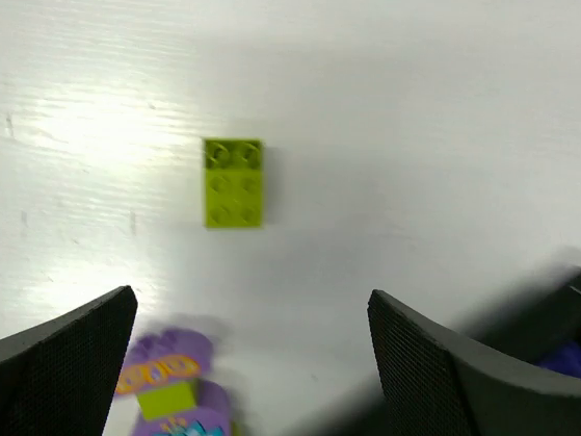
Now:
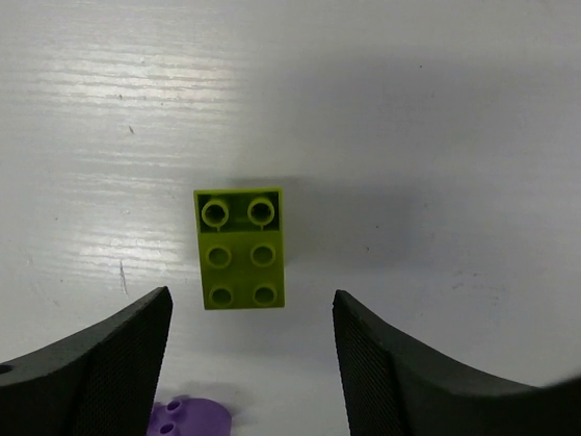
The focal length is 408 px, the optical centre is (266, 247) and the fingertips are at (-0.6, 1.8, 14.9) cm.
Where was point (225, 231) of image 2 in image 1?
[225, 167]
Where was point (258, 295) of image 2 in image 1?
[244, 214]
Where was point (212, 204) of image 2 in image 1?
[217, 147]
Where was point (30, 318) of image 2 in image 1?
[52, 255]
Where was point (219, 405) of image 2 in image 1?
[203, 336]
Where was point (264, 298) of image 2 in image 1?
[248, 217]
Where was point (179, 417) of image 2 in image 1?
[171, 341]
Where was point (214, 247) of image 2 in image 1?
[217, 176]
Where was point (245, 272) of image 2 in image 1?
[236, 197]
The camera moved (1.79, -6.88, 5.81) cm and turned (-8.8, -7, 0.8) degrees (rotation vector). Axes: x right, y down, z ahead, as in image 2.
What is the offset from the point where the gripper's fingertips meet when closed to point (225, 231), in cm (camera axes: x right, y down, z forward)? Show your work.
Match in image 1: (225, 167)
Lens distortion: small
Without the rotation = (225, 167) rotated by (8.8, 7, -0.8) degrees = (273, 100)
Disparity in y = 100 − 231 = -131 px
Pixels from centre = 100 − 247 = -147 px
Depth = (focal length × move down − pixels from centre × move ahead) ÷ disparity = (408 × (-6.88) − (-147) × 5.81) ÷ (-131) = (-2807.04 − (-854.07)) ÷ (-131) = -1952.97 ÷ (-131) = 14.9 cm
Right of the camera = (x − centre x) × depth ÷ focal length = (225 − 266) × 14.9 ÷ 408 = -1.5 cm
Down from the camera = (y − centre y) × depth ÷ focal length = (231 − 247) × 14.9 ÷ 408 = -0.6 cm
From the fingertips = (right, down, depth) − fingertips = (-1.5, -0.6, 14.9) − (-0.6, 1.8, 14.9) = (-0.9, -2.4, 0.0) cm
Would closing now pinch that exact spot? no
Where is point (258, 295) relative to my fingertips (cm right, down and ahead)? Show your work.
Match in image 1: (244, 214)
Lens distortion: small
Without the rotation = (244, 214) rotated by (8.8, 7, -0.8) degrees = (293, 149)
Disparity in y = 149 − 295 = -146 px
Pixels from centre = 149 − 247 = -98 px
Depth = (focal length × move down − pixels from centre × move ahead) ÷ disparity = (408 × (-6.88) − (-98) × 5.81) ÷ (-146) = (-2807.04 − (-569.38)) ÷ (-146) = -2237.66 ÷ (-146) = 15.3 cm
Right of the camera = (x − centre x) × depth ÷ focal length = (258 − 266) × 15.3 ÷ 408 = -0.3 cm
Down from the camera = (y − centre y) × depth ÷ focal length = (295 − 247) × 15.3 ÷ 408 = 1.8 cm
From the fingertips = (right, down, depth) − fingertips = (-0.3, 1.8, 15.3) − (-0.6, 1.8, 14.9) = (0.3, 0.0, 0.4) cm
Would closing now pinch that exact spot? yes
